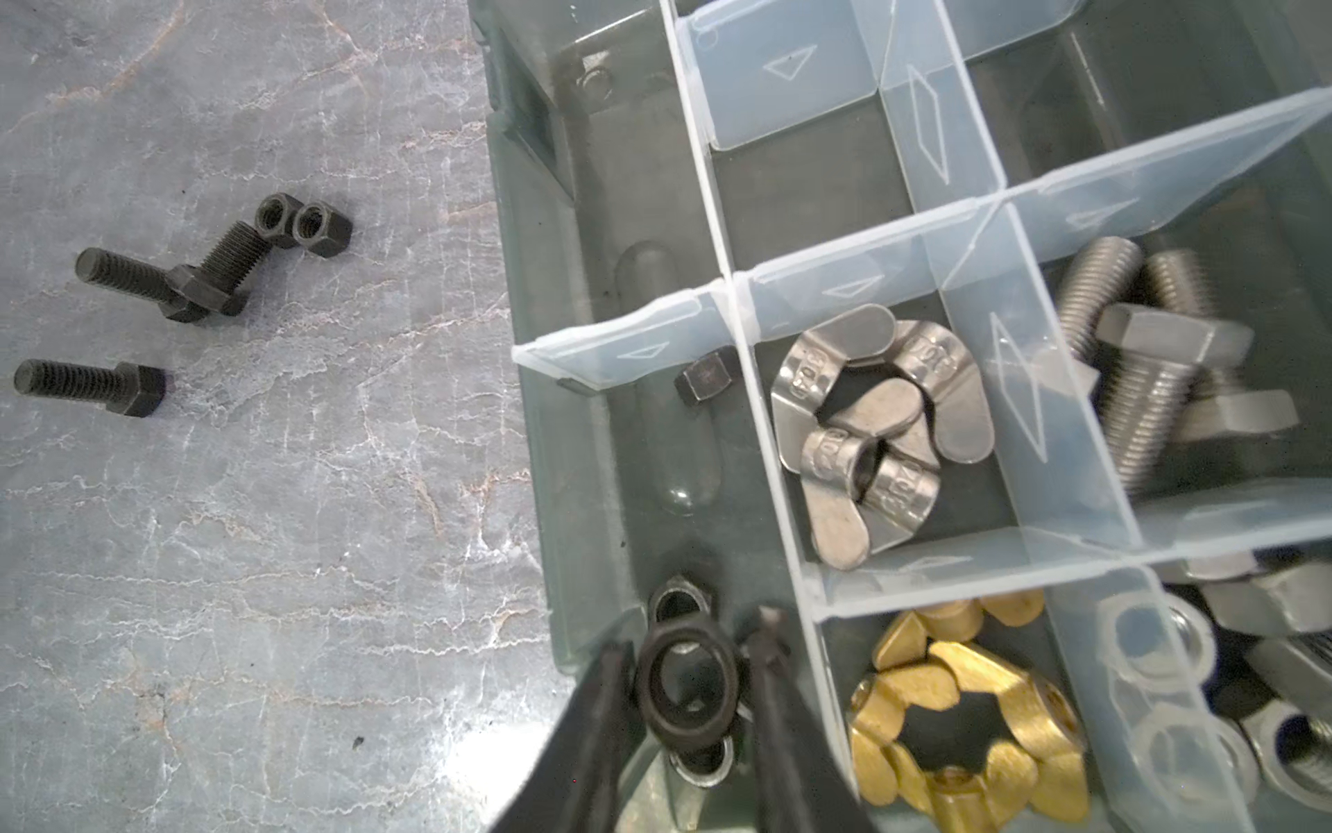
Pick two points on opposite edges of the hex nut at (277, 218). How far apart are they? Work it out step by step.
Real span ≈ 2.5 cm
Opposite edges: (275, 245), (280, 192)
Apparent span = √((280 − 275)² + (245 − 192)²) = 53 px
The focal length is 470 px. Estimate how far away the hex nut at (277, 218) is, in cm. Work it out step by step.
Distance from the camera = focal length × real span / apparent span = 470 × 2.5 / 53 = 22.2 cm
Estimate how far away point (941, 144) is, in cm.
12.7
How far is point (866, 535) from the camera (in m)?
0.131
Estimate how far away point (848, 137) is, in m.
0.170
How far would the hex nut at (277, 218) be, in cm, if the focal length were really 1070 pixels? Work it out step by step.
Distance from the camera = focal length × real span / apparent span = 1070 × 2.5 / 53 = 50.5 cm
